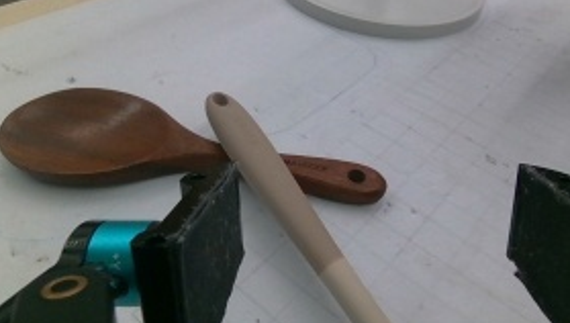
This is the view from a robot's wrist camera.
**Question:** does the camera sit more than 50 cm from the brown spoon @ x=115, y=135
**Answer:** no

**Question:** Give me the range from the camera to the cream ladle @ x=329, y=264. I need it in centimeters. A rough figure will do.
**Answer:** It's about 19 cm away.

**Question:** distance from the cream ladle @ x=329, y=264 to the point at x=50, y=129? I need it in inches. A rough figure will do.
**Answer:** approx 7 in

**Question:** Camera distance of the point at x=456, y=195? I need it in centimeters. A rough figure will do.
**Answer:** It's roughly 25 cm from the lens.

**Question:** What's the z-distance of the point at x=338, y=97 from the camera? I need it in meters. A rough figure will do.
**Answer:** Its depth is about 0.31 m.

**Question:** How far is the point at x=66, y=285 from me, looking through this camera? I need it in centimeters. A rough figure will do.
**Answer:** That's 7 cm.

